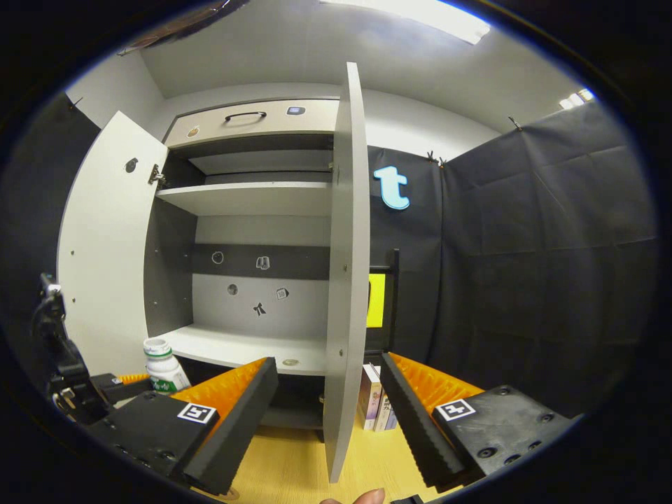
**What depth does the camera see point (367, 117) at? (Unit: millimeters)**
1458

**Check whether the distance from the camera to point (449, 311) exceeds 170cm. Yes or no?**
No

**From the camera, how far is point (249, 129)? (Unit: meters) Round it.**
0.45

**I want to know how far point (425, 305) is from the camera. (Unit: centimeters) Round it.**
107

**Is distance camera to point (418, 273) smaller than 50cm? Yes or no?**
No

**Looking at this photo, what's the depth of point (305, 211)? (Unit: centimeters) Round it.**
69

